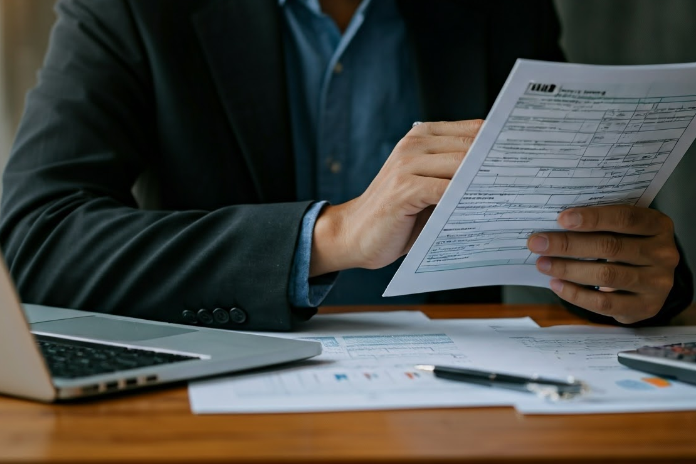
Operator: What's the spatial distance between the laptop keyboard @ column 96, row 358 and the pen @ column 510, row 381? A rough figure will do. Reply in plain English.
Robot: It's about 0.29 m.
Operator: How far is the shirt cuff @ column 300, row 266 away from the white document @ column 558, row 163? A rough figure will do. Reply in plain English.
Robot: Close to 0.28 m.
Operator: Which is closer to where the photo was taken from, the laptop keyboard @ column 96, row 358 or the shirt cuff @ column 300, row 266? Reply in plain English.
Robot: Should be the laptop keyboard.
Operator: From where this photo was taken, how far away is the pen @ column 510, row 381? A rough figure will do. Reply in plain English.
Robot: It's 0.86 m away.
